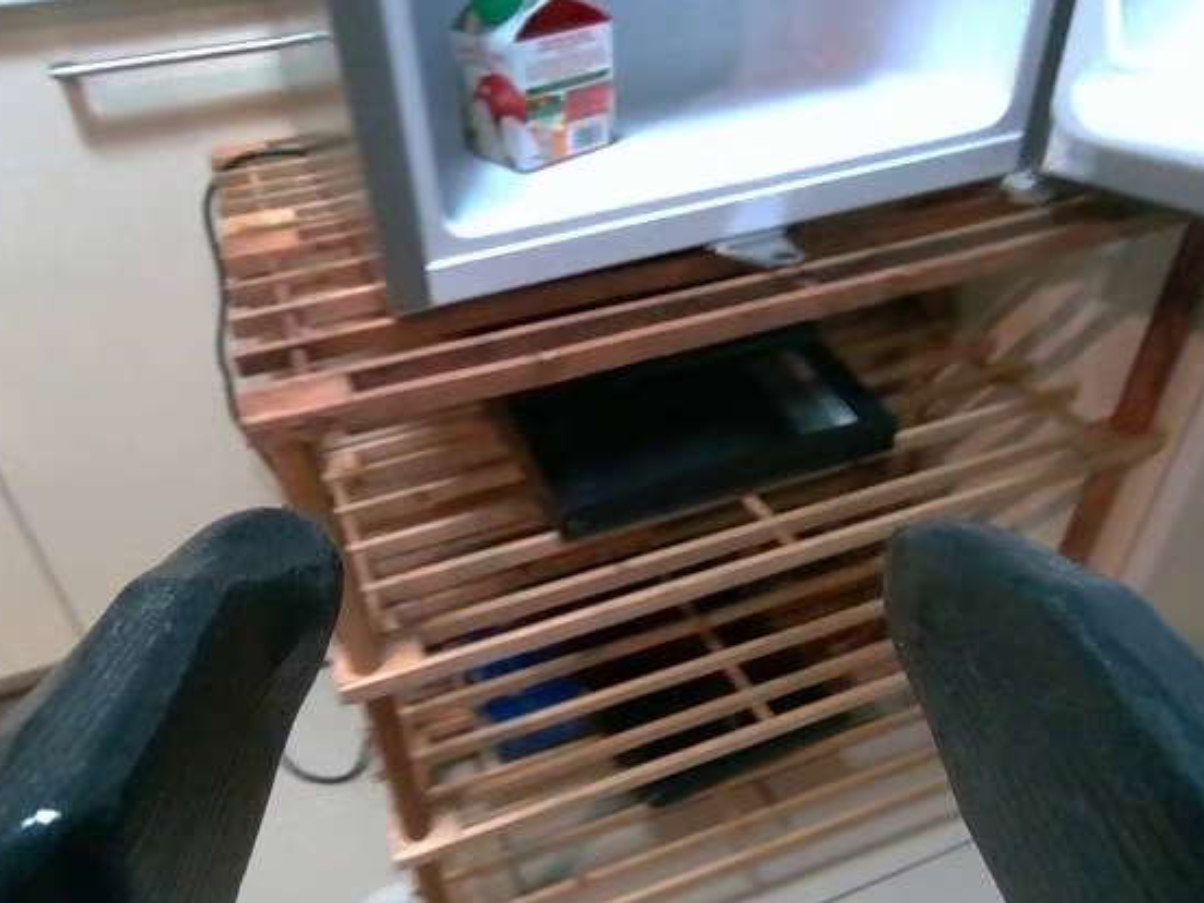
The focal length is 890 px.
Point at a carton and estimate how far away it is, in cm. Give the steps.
Position in the image: (533, 44)
Edges: (457, 64), (612, 58)
Size in the image = sqrt((612 - 457)^2 + (64 - 58)^2) = 155 px
Actual size ≈ 8.9 cm
Depth = focal length * actual size / size in the image = 890 * 8.9 / 155 = 51.1 cm
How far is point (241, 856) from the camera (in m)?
0.08
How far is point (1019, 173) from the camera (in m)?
0.52
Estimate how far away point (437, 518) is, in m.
0.64
